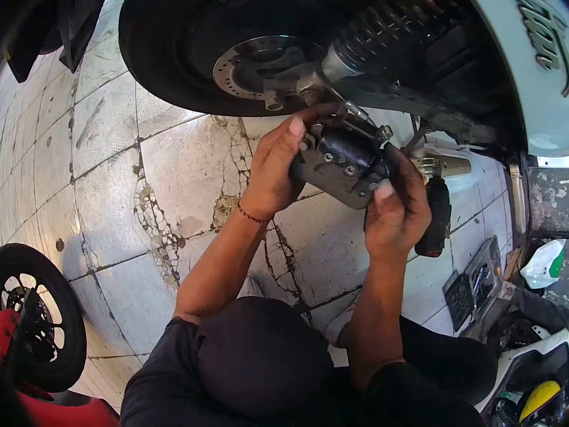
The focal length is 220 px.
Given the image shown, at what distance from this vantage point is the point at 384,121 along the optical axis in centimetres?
62.5

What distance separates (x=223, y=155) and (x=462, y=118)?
54.4 cm

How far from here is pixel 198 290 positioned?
11.53 inches

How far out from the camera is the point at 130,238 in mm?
502

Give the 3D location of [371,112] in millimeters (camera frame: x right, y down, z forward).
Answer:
(275, -325, 612)

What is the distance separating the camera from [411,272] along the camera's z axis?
0.648 metres

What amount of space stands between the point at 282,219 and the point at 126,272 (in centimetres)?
48.3

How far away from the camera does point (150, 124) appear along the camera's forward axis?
0.500 meters

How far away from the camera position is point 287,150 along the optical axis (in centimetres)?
18.7

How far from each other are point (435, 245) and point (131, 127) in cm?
81.4

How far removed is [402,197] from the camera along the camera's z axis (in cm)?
20.8

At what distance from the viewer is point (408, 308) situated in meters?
0.654

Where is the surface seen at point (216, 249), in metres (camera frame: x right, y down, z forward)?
(-0.091, 0.047, 0.280)

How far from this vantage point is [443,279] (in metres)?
0.664

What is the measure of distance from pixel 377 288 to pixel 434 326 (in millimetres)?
775

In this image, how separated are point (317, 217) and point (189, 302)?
0.388 metres

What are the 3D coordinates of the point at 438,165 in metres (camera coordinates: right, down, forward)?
(0.321, -0.101, 0.370)
